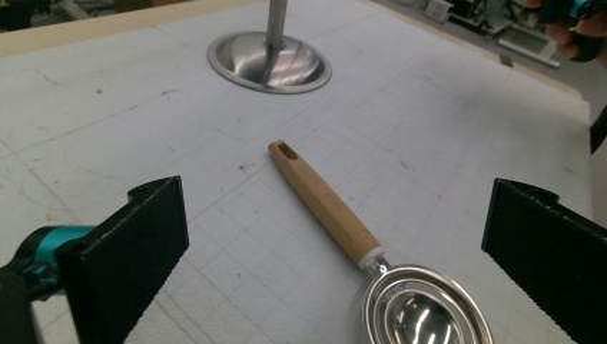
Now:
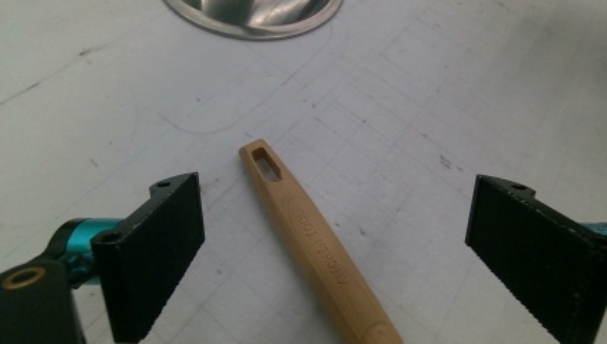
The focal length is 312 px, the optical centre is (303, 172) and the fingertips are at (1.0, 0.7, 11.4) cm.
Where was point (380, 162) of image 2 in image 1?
[360, 162]
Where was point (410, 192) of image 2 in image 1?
[381, 179]
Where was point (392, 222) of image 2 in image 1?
[371, 195]
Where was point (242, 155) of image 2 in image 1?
[271, 148]
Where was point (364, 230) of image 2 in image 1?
[352, 197]
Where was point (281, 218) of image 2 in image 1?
[299, 178]
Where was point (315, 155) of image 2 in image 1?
[317, 155]
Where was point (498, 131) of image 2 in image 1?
[440, 151]
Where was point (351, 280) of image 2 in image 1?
[348, 216]
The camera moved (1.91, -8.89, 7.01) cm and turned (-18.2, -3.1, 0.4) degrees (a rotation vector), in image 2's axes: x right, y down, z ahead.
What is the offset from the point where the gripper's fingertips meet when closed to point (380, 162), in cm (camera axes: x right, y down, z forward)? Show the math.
In image 1: (360, 162)
Lens distortion: small
Corrected for the turn = (360, 162) rotated by (18.2, 3.1, -0.4) degrees = (382, 57)
Disparity in y = 57 - 162 = -105 px
Pixels from centre = 57 - 172 = -115 px
Depth = (focal length · move down - pixels from centre · move ahead) / disparity = (312 · (-8.89) - (-115) · 7.01) / (-105) = (-2773.68 - (-806.15)) / (-105) = -1967.53 / (-105) = 18.7 cm
Right of the camera = (x - centre x) · depth / focal length = (380 - 303) · 18.7 / 312 = 4.6 cm
Down from the camera = (y - centre y) · depth / focal length = (162 - 172) · 18.7 / 312 = -0.6 cm
From the fingertips = (right, down, depth) - fingertips = (4.6, -0.6, 18.7) - (1.0, 0.7, 11.4) = (3.6, -1.3, 7.3) cm
Between the fingers? no
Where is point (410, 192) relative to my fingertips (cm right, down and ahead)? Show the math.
In image 1: (381, 179)
Lens distortion: small
Corrected for the turn = (381, 179) rotated by (18.2, 3.1, -0.4) degrees = (403, 76)
Disparity in y = 76 - 192 = -116 px
Pixels from centre = 76 - 172 = -96 px
Depth = (focal length · move down - pixels from centre · move ahead) / disparity = (312 · (-8.89) - (-96) · 7.01) / (-116) = (-2773.68 - (-672.96)) / (-116) = -2100.72 / (-116) = 18.1 cm
Right of the camera = (x - centre x) · depth / focal length = (410 - 303) · 18.1 / 312 = 6.2 cm
Down from the camera = (y - centre y) · depth / focal length = (192 - 172) · 18.1 / 312 = 1.2 cm
From the fingertips = (right, down, depth) - fingertips = (6.2, 1.2, 18.1) - (1.0, 0.7, 11.4) = (5.2, 0.5, 6.7) cm
Between the fingers? no
